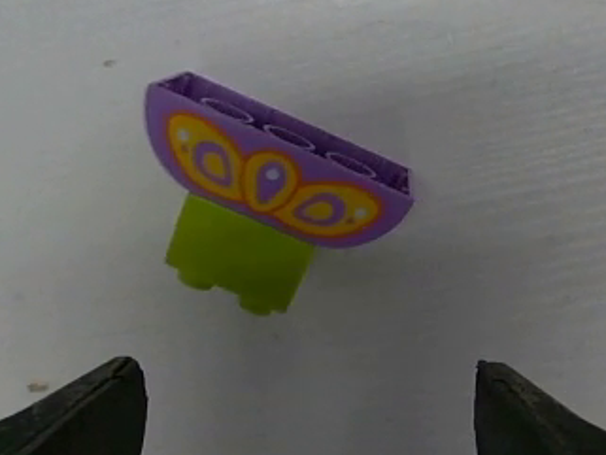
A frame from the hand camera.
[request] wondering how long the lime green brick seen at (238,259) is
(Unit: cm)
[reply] 3.1 cm
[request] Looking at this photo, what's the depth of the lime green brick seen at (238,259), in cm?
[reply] 17.5 cm
